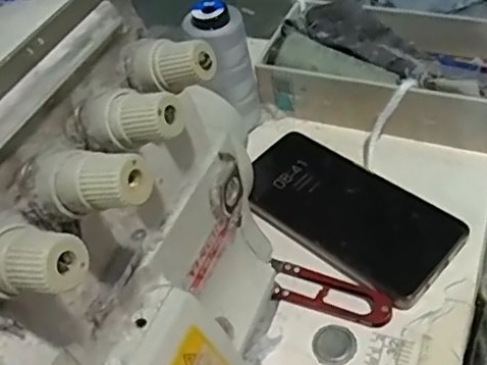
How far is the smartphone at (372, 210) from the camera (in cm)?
42.2
